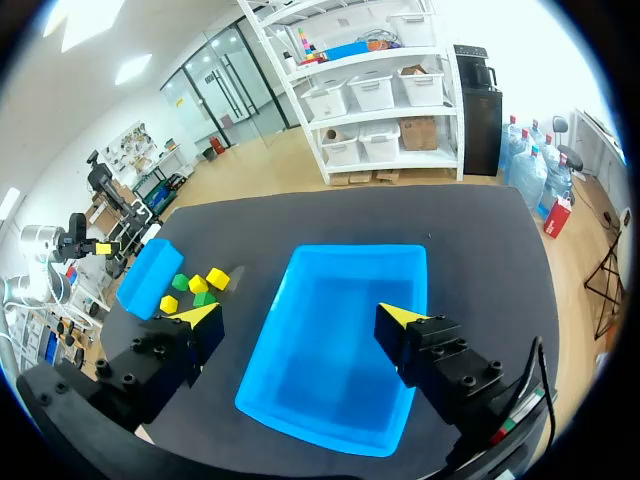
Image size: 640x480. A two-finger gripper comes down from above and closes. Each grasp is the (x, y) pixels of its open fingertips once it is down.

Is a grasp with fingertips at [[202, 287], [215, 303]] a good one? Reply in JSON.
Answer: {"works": false, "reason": "misses"}

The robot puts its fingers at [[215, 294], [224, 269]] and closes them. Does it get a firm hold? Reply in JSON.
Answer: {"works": true}

